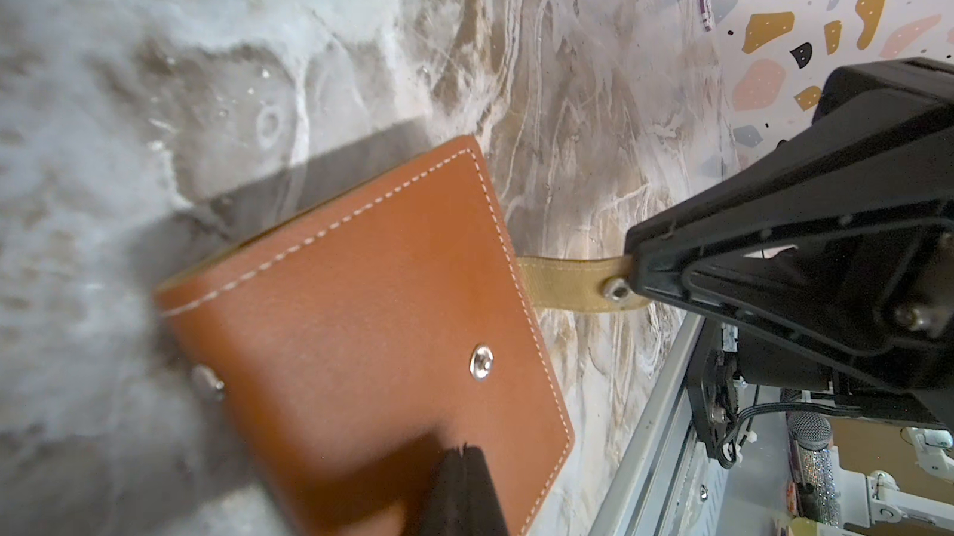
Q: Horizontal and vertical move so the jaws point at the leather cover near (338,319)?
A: Left: 0.024 m, then up: 0.041 m
